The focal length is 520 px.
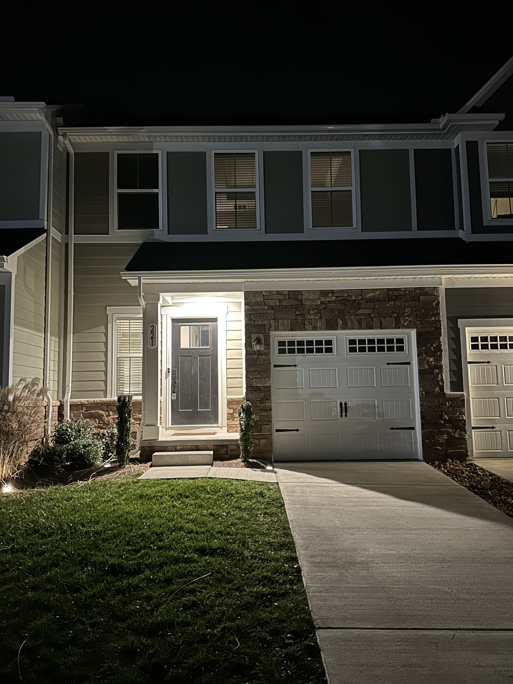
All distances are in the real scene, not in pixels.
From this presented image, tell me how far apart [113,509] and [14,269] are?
4595 mm

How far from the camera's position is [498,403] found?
9.68m

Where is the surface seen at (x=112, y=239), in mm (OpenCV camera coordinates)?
(-2940, -2081, 10594)

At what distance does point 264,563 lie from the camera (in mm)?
4473

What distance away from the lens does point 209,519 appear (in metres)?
5.64

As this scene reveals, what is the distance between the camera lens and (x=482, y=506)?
20.9 feet

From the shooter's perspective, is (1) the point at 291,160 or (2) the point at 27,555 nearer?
(2) the point at 27,555

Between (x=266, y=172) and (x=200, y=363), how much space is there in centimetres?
415

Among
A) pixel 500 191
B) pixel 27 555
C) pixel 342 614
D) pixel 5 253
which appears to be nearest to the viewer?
pixel 342 614

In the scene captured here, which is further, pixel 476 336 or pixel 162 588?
pixel 476 336

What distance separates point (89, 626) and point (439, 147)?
417 inches

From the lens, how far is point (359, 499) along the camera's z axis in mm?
6645

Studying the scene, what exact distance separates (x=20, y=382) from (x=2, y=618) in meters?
4.78

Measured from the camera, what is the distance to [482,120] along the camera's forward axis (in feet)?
33.8

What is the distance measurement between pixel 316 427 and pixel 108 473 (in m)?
3.69

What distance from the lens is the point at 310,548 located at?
4.88 m

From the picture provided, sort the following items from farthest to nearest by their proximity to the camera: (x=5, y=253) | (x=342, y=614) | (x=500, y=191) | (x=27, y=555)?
(x=500, y=191) > (x=5, y=253) > (x=27, y=555) > (x=342, y=614)

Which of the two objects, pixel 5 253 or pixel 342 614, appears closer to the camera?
pixel 342 614

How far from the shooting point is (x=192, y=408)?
415 inches

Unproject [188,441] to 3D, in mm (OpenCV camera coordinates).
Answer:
(-1208, 1752, 9188)

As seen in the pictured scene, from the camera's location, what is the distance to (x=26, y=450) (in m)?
8.00

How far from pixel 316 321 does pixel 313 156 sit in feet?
12.2

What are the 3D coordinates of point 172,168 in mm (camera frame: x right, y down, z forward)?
(-1728, -3562, 10641)
